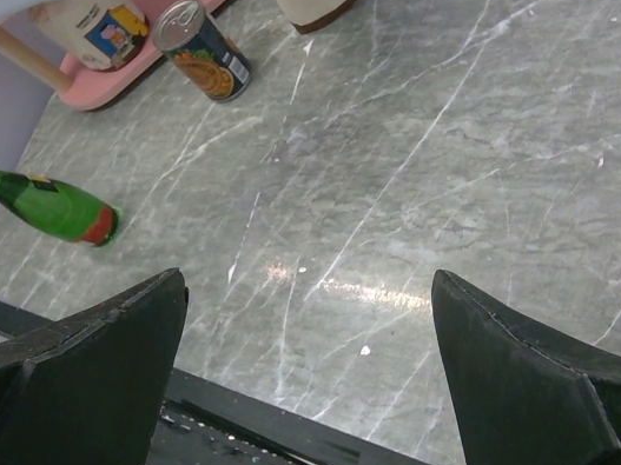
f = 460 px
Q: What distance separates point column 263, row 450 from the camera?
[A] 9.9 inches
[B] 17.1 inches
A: B
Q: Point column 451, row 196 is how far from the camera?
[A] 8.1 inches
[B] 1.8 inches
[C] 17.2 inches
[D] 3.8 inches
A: C
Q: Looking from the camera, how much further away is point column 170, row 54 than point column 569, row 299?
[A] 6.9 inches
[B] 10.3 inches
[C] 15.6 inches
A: A
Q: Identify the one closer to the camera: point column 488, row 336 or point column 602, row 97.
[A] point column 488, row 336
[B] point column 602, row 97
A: A
